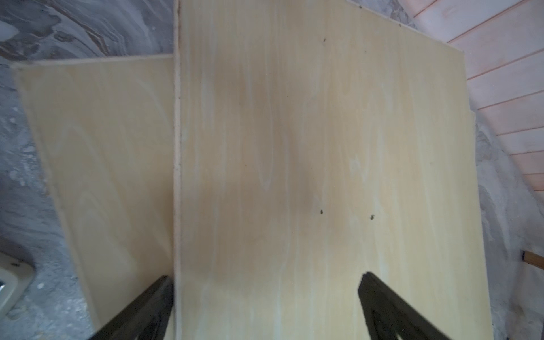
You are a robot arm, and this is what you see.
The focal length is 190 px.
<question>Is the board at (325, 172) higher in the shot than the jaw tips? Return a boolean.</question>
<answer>True.</answer>
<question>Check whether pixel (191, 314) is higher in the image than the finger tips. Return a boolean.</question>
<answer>False.</answer>
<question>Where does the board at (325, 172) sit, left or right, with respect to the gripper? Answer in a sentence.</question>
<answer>For alignment with the board at (325, 172), the direction of travel is right.</answer>
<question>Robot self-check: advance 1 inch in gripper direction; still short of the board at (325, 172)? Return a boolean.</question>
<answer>true</answer>
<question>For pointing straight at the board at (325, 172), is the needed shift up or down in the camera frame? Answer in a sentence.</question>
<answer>In the camera picture, the jaws need to travel toward the board at (325, 172) by going up.</answer>
